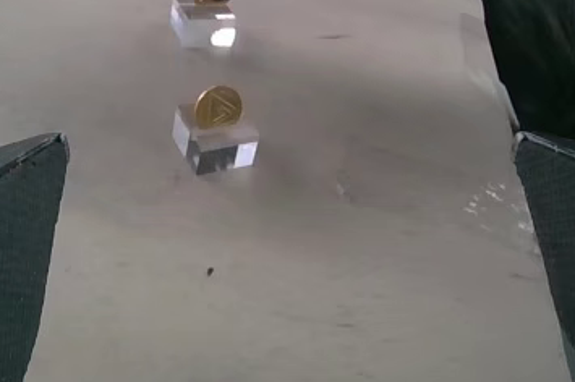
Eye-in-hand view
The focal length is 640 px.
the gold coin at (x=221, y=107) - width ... 2.1 centimeters
